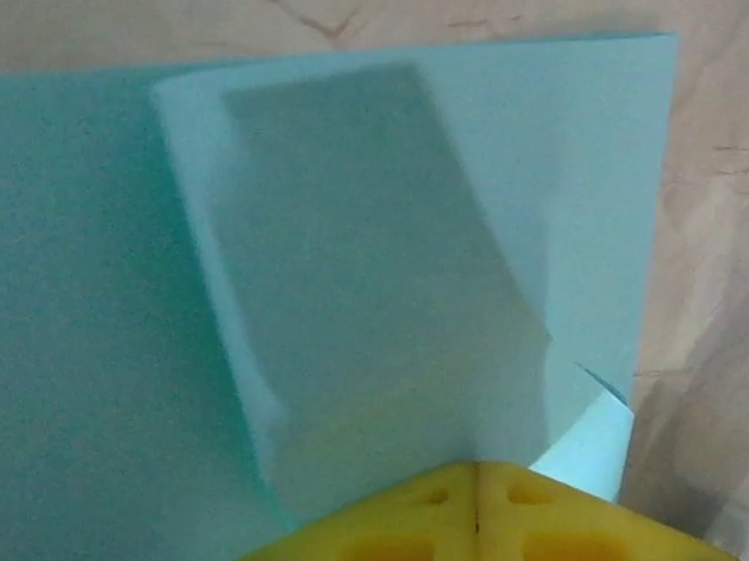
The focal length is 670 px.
(1) The blue paper at (360, 295) sits on which side of the fingers, left or right?
[A] right
[B] left
Solution: [B] left
(2) What is the up/down distance the TCP must travel in the tool frame to align with the blue paper at (360, 295)?
[A] down by 3.6 cm
[B] up by 3.6 cm
Solution: [B] up by 3.6 cm
